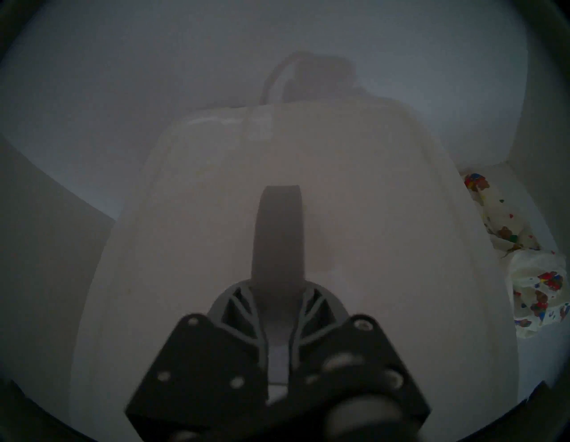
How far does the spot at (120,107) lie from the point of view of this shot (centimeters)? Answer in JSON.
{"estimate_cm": 29.0}
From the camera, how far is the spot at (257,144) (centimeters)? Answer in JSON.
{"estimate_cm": 20.3}
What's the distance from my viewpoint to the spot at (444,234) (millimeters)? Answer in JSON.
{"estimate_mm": 141}
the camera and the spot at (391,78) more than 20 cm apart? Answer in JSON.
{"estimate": true}
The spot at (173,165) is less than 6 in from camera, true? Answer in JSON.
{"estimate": false}
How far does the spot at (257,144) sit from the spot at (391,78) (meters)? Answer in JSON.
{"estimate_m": 0.237}
